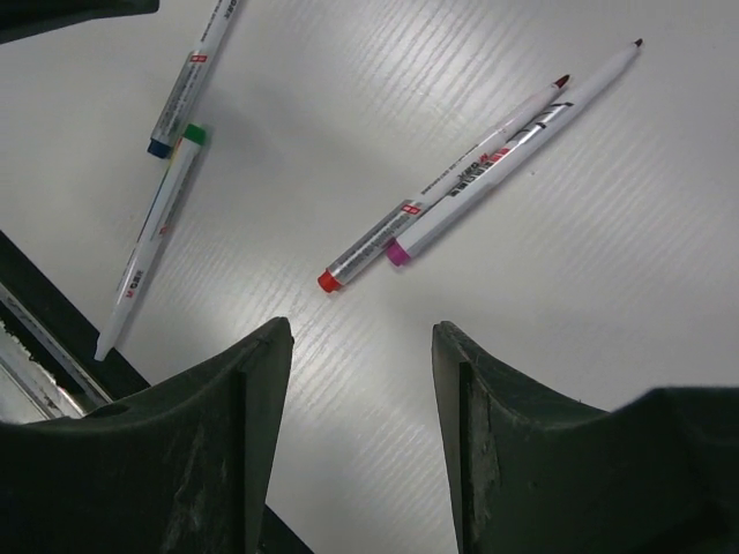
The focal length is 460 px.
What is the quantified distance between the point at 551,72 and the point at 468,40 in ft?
0.124

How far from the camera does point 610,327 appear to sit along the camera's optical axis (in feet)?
0.589

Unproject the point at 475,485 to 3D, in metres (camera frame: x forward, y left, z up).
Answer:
(0.089, -0.019, -0.042)

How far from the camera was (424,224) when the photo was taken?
18.9 cm

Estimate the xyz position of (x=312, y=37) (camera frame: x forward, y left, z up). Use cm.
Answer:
(21.1, 3.1, 11.1)

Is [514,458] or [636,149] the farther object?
[636,149]

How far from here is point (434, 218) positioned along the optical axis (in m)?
0.188

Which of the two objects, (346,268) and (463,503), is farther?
(346,268)

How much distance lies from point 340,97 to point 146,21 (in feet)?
0.385

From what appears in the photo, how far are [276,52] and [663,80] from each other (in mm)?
168

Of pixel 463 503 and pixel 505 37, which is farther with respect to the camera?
pixel 505 37

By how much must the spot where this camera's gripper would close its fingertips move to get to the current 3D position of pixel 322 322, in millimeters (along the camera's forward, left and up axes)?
(58, 22, -5)

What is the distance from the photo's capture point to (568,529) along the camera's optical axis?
5.4cm

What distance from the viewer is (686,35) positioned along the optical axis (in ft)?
0.577

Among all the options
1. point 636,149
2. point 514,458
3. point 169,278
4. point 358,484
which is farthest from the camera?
point 169,278

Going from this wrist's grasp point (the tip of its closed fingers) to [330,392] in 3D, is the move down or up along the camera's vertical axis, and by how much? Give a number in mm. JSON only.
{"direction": "down", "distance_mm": 37}

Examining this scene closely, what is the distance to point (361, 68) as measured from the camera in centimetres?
20.5

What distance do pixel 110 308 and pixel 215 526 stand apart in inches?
7.41

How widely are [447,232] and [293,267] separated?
7.2 centimetres

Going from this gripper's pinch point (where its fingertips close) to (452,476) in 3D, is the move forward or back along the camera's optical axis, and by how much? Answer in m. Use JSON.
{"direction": "back", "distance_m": 0.033}

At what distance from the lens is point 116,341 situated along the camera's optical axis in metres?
0.234

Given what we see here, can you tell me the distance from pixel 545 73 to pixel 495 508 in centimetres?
17.4

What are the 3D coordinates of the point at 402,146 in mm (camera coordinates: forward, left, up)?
(201, -11, 56)

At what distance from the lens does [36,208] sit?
248mm

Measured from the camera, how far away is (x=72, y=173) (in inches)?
9.55

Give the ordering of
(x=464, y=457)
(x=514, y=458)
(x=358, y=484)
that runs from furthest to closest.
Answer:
1. (x=358, y=484)
2. (x=464, y=457)
3. (x=514, y=458)

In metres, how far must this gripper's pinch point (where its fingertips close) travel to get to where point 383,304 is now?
0.052
